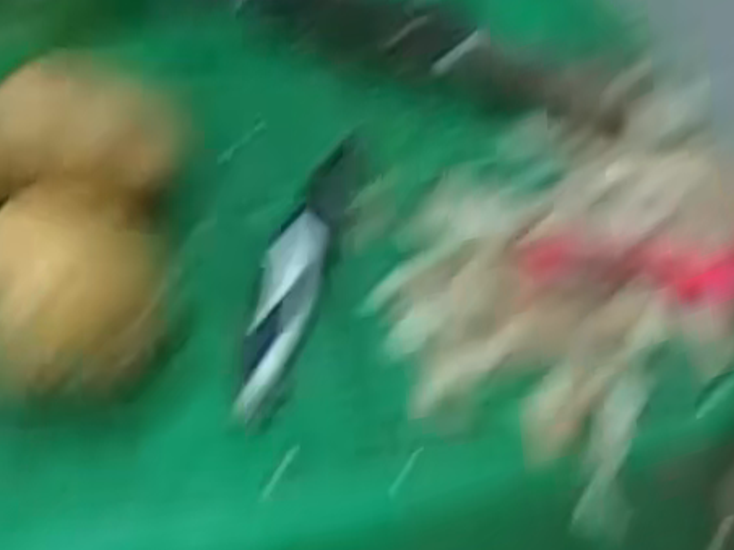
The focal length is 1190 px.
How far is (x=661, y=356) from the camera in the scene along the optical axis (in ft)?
1.642

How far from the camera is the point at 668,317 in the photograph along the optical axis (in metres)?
0.512

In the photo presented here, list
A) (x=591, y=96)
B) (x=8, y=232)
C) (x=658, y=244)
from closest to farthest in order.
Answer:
(x=8, y=232) → (x=658, y=244) → (x=591, y=96)

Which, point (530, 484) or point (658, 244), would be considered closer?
point (530, 484)

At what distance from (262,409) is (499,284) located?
0.121 m

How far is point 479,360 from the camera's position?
51.4cm

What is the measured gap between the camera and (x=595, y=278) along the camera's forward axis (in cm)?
53.2

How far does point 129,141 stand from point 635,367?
0.839 ft

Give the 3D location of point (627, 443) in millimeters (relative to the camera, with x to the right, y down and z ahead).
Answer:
(103, 67, 480)

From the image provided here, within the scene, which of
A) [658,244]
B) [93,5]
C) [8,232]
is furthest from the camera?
[93,5]

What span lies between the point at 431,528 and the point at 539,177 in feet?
0.620

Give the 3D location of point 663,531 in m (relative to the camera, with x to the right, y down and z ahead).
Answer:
(0.126, 0.110, 0.516)

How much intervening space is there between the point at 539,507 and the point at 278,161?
241mm

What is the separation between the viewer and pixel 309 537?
48.3 cm

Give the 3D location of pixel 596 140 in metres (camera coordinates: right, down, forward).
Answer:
(0.110, -0.065, 0.580)

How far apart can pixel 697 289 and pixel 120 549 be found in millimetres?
264

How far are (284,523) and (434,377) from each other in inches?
3.52

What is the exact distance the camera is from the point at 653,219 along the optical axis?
1.783 feet

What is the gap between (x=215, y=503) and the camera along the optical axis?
0.479 metres

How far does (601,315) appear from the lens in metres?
0.519

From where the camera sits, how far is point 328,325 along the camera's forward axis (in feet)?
1.769

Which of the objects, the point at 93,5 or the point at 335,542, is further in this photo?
the point at 93,5
